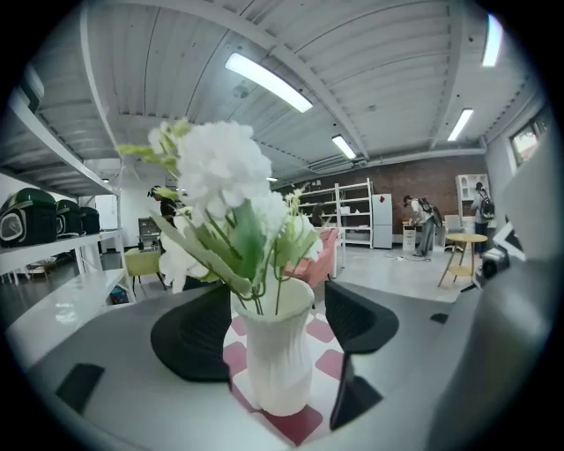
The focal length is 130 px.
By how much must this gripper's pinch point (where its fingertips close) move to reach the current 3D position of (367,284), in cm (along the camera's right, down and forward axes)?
(133.2, 91.5, 158.4)

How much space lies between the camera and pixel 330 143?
3075 millimetres

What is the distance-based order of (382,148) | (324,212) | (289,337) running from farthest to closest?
1. (324,212)
2. (382,148)
3. (289,337)

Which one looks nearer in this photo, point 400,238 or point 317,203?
point 400,238

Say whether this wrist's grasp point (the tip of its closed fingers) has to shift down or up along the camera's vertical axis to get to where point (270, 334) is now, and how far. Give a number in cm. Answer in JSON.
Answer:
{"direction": "down", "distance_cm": 4.7}

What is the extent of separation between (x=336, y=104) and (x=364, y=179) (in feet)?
9.63

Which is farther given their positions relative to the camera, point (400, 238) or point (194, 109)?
point (400, 238)

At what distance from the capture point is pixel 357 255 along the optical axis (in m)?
2.98

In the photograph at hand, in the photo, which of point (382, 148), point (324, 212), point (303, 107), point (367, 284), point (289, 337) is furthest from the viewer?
point (324, 212)

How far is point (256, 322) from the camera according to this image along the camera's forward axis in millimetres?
95

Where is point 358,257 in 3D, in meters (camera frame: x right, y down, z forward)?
(1.870, 0.886, 2.845)

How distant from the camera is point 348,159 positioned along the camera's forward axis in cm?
371.4

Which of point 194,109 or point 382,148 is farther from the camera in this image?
point 382,148

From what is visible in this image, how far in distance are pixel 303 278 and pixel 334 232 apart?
76.8 centimetres

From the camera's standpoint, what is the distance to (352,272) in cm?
214.8

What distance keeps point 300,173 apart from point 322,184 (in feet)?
3.28

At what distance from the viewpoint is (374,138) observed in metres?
2.64

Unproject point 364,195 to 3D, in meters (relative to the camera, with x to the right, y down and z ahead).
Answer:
(2.685, -0.786, 3.774)

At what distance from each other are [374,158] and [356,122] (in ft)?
6.34

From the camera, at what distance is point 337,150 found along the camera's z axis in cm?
343.4

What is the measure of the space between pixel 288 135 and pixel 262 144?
0.72 metres

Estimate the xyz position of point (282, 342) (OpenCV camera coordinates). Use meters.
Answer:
(0.002, 0.115, 0.100)

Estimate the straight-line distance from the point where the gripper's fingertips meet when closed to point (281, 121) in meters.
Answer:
2.89

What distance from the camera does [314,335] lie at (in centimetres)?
27.5

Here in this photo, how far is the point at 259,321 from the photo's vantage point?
0.09 m

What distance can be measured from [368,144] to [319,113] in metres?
1.95

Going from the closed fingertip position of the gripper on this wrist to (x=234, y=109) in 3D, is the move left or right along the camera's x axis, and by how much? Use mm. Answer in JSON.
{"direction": "left", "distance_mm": 761}
